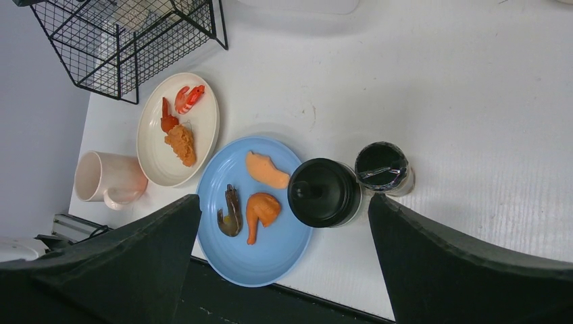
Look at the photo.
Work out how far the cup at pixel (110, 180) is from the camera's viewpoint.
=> ~48.3 cm.
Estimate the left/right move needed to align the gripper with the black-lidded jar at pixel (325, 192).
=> Right by 3.4 cm.
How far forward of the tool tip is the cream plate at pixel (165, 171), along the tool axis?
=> ~23.8 cm.
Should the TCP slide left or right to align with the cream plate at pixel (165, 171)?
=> Left.
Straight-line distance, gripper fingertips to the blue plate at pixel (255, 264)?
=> ~28.0 cm.
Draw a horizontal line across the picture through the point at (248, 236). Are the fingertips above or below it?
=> Above.
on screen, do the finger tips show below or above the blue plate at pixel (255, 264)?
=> Above.
